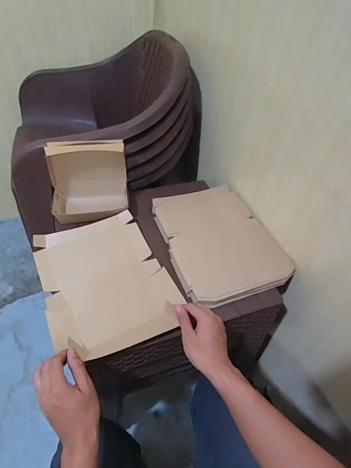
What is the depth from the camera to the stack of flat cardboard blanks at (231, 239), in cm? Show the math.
Opposite edges: (203, 190), (245, 298)
Real span across the view ≈ 28.8 cm
Span in pixels = √((245 − 203)² + (298 − 190)²) = 116 px
Focal length ≈ 280 px
Depth = focal length × real span / span in pixels = 280 × 28.8 / 116 = 69.5 cm
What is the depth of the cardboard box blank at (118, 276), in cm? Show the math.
Opposite edges: (50, 334), (183, 297)
Real span across the view ≈ 29.6 cm
Span in pixels = √((183 − 50)² + (334 − 297)²) = 138 px
Depth = focal length × real span / span in pixels = 280 × 29.6 / 138 = 60.1 cm
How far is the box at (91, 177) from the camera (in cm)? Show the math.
Opposite edges: (84, 141), (84, 223)
Real span across the view ≈ 20.7 cm
Span in pixels = 223 − 141 = 82 px
Depth = focal length × real span / span in pixels = 280 × 20.7 / 82 = 70.7 cm
